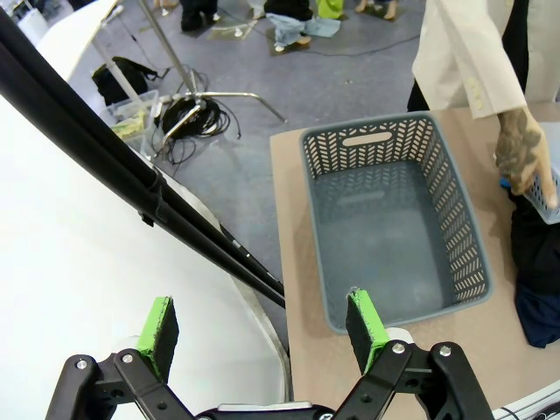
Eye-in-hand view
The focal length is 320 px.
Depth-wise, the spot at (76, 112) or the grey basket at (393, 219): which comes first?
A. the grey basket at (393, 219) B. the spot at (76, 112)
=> B. the spot at (76, 112)
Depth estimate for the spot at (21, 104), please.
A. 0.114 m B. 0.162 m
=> B. 0.162 m
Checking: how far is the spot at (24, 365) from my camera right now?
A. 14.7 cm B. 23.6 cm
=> B. 23.6 cm
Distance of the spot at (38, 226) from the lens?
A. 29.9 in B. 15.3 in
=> B. 15.3 in
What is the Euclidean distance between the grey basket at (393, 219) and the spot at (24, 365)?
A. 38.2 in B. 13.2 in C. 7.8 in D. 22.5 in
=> D. 22.5 in
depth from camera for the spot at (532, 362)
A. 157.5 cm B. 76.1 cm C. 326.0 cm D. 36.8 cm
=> D. 36.8 cm
